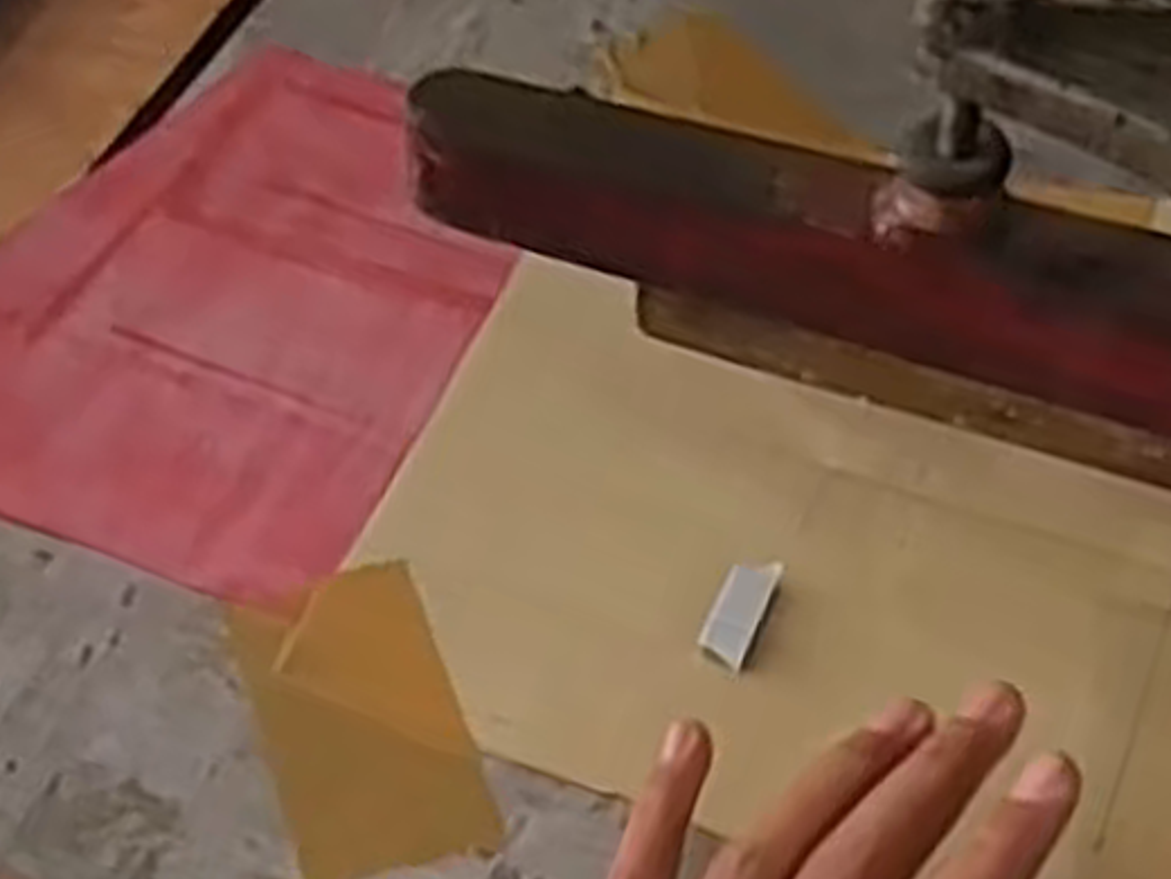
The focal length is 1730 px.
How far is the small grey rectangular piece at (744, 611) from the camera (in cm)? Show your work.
Edges: (778, 563), (730, 672)
Physical size ≈ 2.9 cm
Size in pixels = √((778 − 730)² + (672 − 563)²) = 119 px
Distance from the camera = focal length × physical size / size in pixels = 1730 × 2.9 / 119 = 42.2 cm
